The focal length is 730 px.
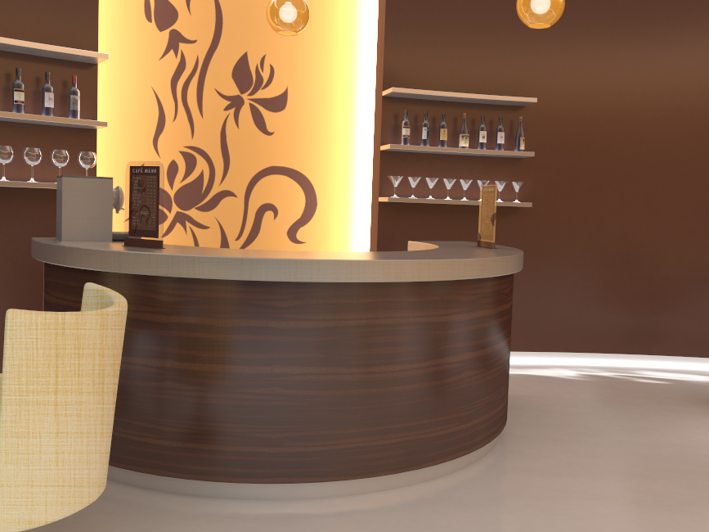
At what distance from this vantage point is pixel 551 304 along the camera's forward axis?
636 centimetres

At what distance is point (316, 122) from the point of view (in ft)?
21.4

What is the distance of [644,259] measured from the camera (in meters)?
6.32

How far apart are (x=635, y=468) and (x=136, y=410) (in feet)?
8.41

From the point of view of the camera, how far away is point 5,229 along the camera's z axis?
4.79m

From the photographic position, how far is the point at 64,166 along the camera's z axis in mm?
4836

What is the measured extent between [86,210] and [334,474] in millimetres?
1866

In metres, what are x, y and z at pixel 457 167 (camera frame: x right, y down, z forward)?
(0.88, -0.84, 6.14)

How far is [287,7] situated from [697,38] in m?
3.67

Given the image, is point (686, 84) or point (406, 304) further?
point (686, 84)

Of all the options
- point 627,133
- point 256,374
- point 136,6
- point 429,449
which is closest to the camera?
point 256,374

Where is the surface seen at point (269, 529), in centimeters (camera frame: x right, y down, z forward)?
(-35, 108, 302)

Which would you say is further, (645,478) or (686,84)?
(686,84)

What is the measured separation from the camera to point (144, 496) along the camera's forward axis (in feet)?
10.9

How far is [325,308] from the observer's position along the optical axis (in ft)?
10.6

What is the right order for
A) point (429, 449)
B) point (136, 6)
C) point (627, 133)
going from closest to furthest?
point (429, 449)
point (136, 6)
point (627, 133)

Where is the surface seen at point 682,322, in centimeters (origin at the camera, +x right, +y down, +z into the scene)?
(290, 50, 634)

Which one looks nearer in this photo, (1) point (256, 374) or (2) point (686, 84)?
(1) point (256, 374)

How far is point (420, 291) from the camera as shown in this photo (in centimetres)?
340

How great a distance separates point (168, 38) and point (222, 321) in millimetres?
3573

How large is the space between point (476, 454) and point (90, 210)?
7.89 feet

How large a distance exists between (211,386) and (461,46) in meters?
4.00

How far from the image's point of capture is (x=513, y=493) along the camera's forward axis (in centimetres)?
346
